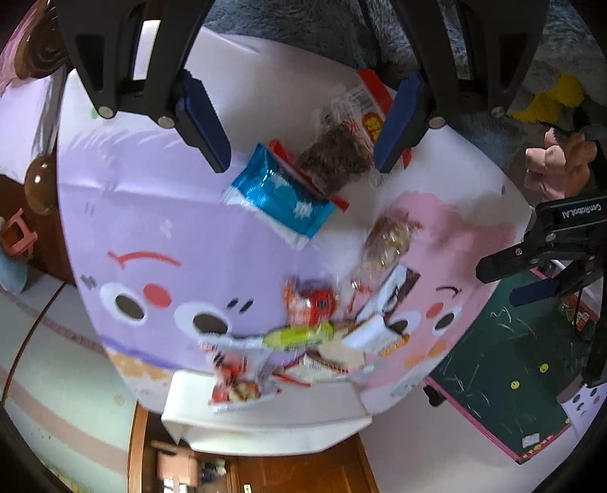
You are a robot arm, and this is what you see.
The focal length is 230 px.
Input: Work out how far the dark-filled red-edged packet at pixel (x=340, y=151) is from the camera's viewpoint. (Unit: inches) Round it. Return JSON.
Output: {"answer_in": 6}
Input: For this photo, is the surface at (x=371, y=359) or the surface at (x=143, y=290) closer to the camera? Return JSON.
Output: {"answer": "surface at (x=143, y=290)"}
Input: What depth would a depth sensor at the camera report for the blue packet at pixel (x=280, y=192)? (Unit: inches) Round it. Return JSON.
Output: {"answer_in": 6}
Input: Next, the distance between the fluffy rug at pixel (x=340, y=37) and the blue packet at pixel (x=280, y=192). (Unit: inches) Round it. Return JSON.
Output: {"answer_in": 5}
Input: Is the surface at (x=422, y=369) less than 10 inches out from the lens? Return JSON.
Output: {"answer": false}
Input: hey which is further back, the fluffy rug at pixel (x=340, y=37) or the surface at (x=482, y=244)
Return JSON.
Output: {"answer": "surface at (x=482, y=244)"}
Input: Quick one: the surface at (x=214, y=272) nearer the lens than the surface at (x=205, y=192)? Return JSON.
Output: {"answer": false}
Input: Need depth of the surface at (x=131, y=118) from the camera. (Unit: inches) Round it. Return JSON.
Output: {"answer_in": 5}
